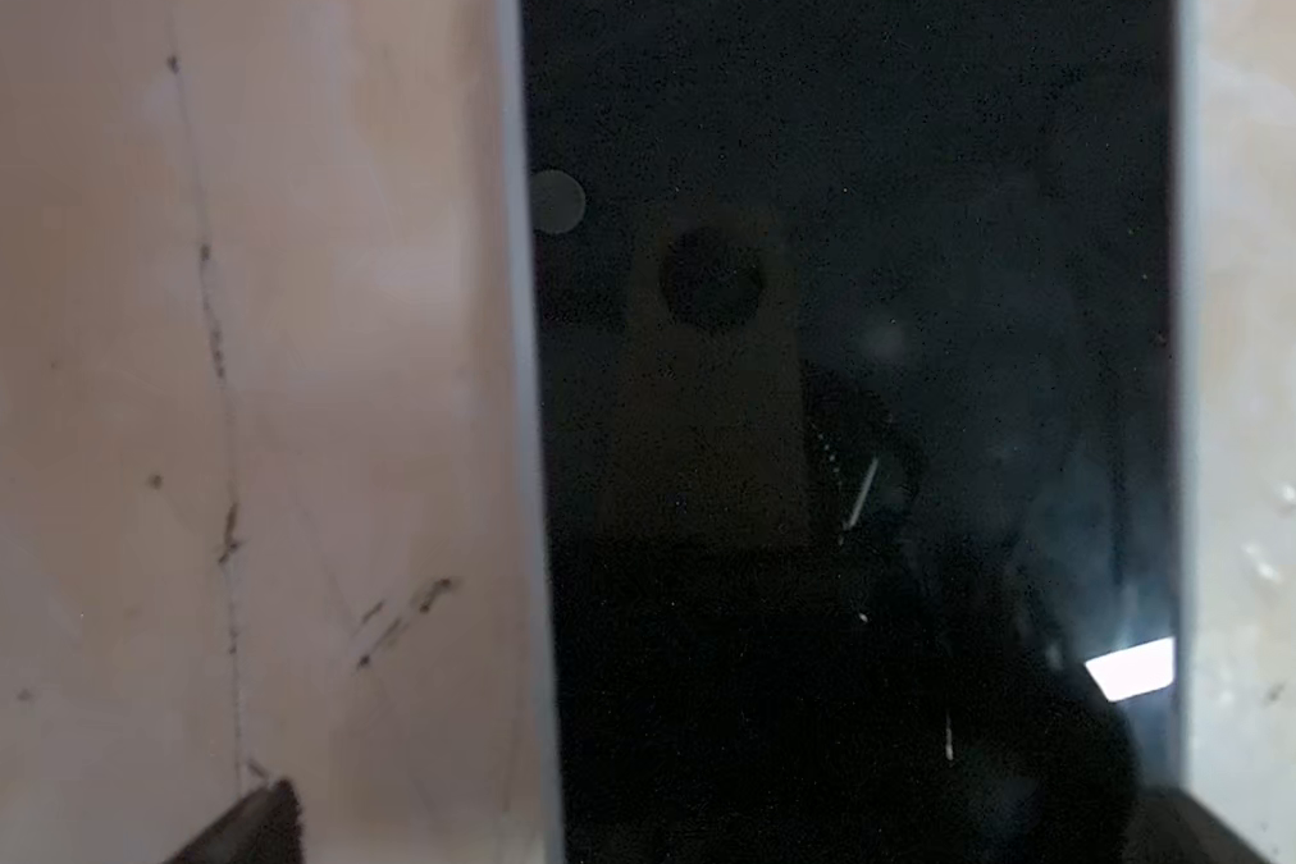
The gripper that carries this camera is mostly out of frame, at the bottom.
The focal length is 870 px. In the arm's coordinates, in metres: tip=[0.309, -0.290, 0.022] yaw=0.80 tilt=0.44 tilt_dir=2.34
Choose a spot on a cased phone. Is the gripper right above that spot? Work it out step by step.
Cased phone: at (845, 259)
Going straight down, the gripper lands at: (706, 790)
Offset right in the picture ≈ 0.016 m
Offset up in the picture ≈ 0.061 m
Picture right, in the arm's axes = (cos(yaw), sin(yaw)) = (cos(0.80), sin(0.80)) = (0.697, 0.717)
Picture up, in the arm's axes = (-sin(yaw), cos(yaw)) = (-0.717, 0.697)
Move = offset right × picture right + offset up × picture up = 0.016 × (0.697, 0.717) + 0.061 × (-0.717, 0.697) = (-0.033, 0.054) m
Goal = tip + move = (0.309, -0.290) + (-0.033, 0.054) = (0.276, -0.236) m
Length of the move = √((-0.033)² + 0.054²) = 0.063 m
Lined up (within 0.02 m)? 0.063 ≥ 0.02, so no
